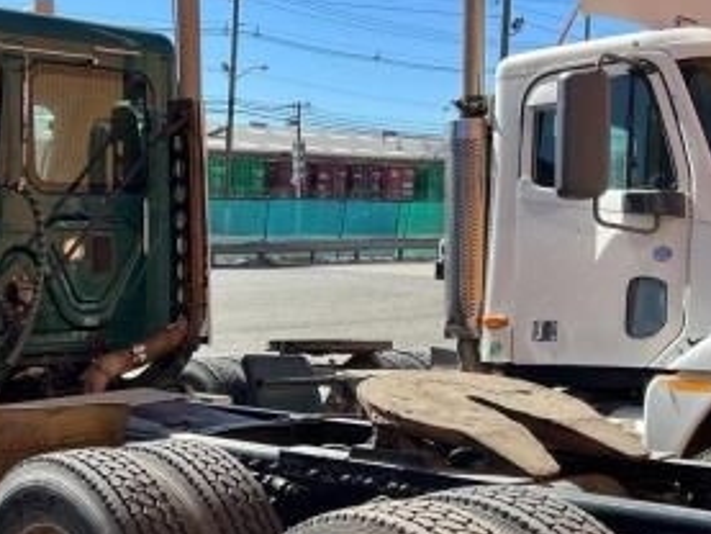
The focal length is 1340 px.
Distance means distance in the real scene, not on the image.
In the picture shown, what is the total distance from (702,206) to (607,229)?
1.64ft

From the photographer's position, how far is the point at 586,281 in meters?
6.63

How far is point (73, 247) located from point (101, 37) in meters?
0.98

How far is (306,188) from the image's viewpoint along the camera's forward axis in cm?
6186

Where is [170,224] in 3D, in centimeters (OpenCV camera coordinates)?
(-89, -20, 646)

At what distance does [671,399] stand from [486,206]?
1.66m

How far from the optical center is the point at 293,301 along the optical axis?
78.3 ft

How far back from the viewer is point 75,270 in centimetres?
618

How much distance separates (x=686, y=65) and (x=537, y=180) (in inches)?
35.8

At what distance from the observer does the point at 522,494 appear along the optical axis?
331cm

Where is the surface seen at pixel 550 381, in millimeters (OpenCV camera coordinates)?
(996, 588, 6913)

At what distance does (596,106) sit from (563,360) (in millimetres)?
1517

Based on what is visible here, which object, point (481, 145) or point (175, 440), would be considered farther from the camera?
point (481, 145)

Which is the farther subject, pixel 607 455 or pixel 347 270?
pixel 347 270

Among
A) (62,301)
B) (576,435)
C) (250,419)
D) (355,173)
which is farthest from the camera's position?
(355,173)

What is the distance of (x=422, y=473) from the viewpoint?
12.1ft

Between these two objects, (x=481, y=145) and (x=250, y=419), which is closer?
(x=250, y=419)

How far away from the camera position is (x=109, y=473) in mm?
3953

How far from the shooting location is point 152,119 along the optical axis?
6391 mm

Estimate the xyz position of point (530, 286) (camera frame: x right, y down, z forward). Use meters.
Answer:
(0.88, 0.10, 6.83)

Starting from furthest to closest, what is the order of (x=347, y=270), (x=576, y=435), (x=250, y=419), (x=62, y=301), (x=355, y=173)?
(x=355, y=173) > (x=347, y=270) > (x=62, y=301) > (x=250, y=419) > (x=576, y=435)

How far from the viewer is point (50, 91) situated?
238 inches

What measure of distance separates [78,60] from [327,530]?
3545 millimetres
